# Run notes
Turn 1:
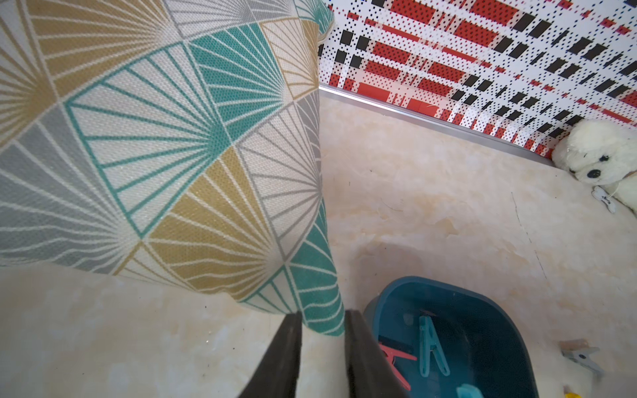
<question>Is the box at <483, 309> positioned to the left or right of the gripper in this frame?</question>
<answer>Right.</answer>
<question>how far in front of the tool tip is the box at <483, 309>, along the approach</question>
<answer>10.7 centimeters.</answer>
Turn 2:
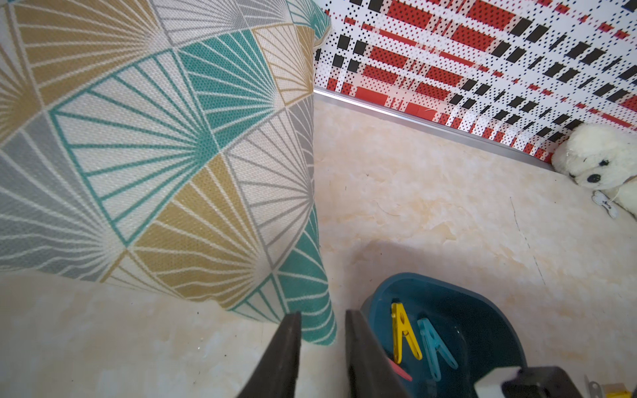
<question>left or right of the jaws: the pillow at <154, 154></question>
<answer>Left.</answer>
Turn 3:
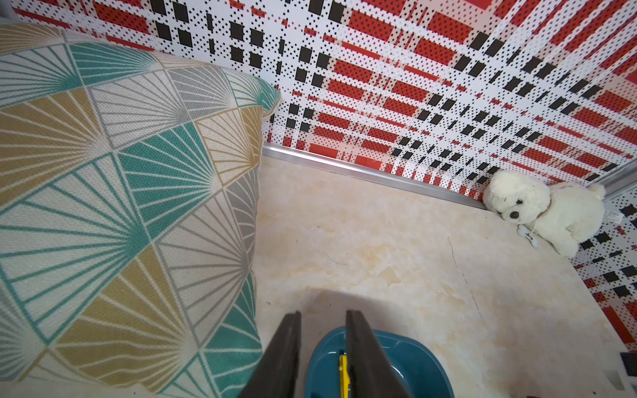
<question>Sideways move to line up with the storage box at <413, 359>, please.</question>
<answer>11.2 centimeters right.</answer>
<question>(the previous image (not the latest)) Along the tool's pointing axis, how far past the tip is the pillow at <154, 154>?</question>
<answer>5.9 centimeters.</answer>
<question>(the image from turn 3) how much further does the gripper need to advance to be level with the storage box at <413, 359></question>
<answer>9.9 centimeters.</answer>
